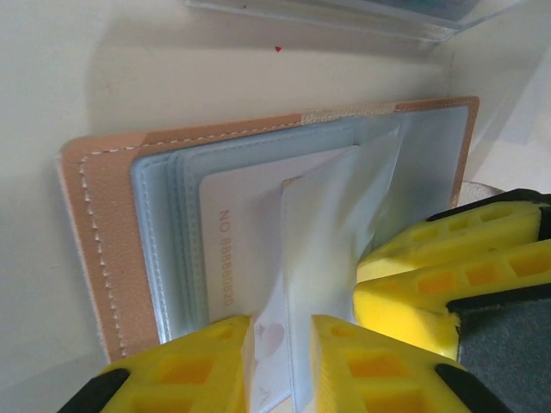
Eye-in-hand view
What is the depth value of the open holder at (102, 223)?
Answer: ~6.9 cm
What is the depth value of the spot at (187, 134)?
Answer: ~7.8 cm
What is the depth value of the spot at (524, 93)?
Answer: ~18.8 cm
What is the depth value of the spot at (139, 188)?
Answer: ~7.0 cm
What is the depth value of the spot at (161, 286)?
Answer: ~7.9 cm
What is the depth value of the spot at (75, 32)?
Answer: ~6.0 cm
